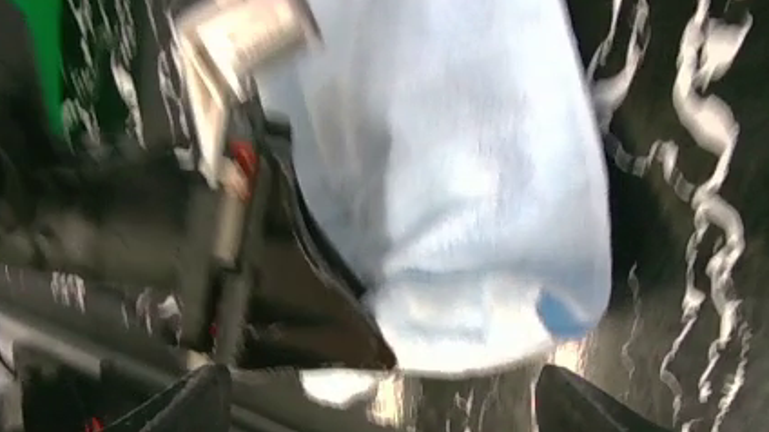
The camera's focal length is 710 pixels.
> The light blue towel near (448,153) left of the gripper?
no
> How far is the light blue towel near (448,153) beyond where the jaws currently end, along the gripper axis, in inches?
6.7 inches
